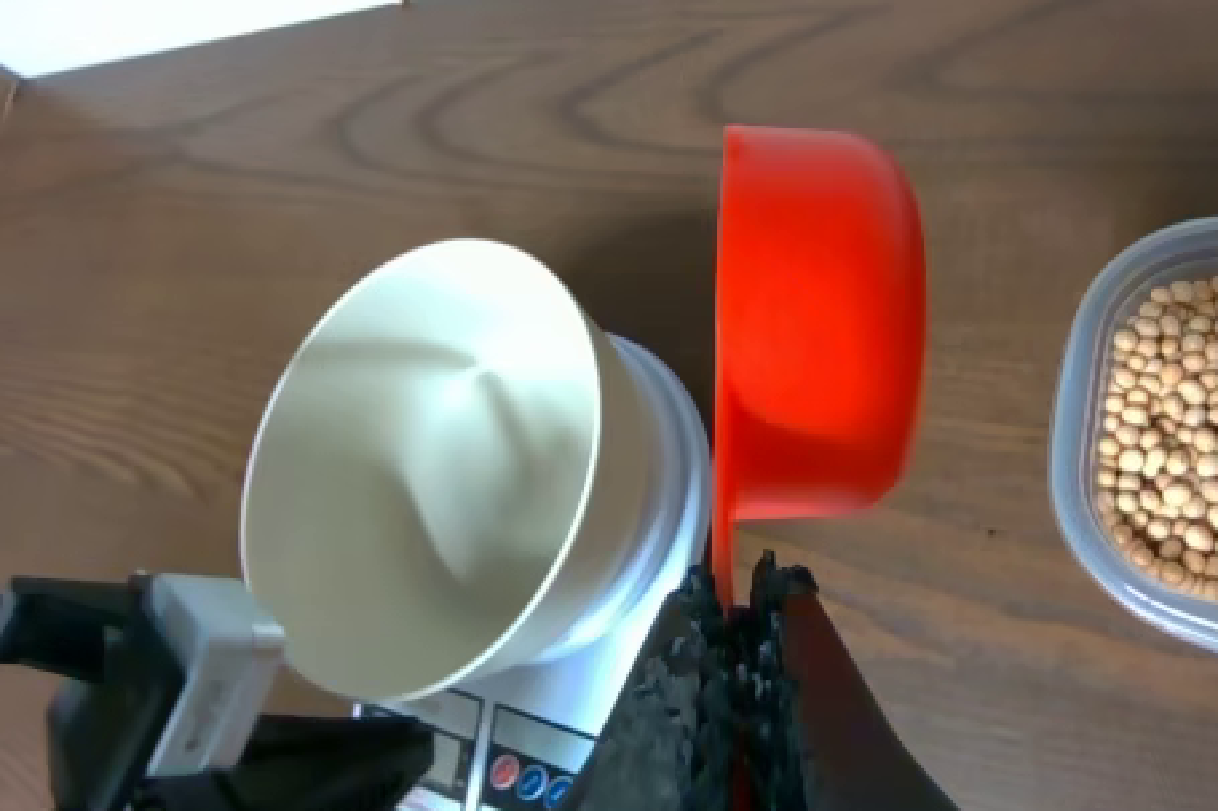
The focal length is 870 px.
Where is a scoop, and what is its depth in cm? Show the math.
Position in the image: (820, 242)
Edge pixels: (718, 365), (918, 367)
Span in pixels = sqrt((918 - 718)**2 + (367 - 365)**2) = 200 px
Actual span ~ 2.3 cm
Depth = focal length * actual span / span in pixels = 870 * 2.3 / 200 = 10.0 cm
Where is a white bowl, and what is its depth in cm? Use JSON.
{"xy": [451, 445], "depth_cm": 38.2}
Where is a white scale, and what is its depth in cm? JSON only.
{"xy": [517, 724], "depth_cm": 34.6}
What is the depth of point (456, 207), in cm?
49.9
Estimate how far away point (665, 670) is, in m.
0.079
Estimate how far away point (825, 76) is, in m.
0.413
